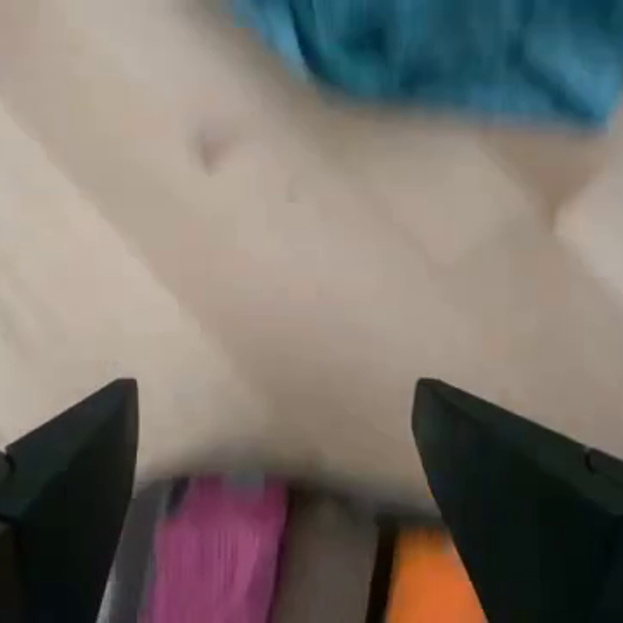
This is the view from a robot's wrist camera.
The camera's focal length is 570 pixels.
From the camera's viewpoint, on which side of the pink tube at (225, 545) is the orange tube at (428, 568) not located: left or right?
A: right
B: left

B: left

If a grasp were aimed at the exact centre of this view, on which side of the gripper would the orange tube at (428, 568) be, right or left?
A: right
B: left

A: right

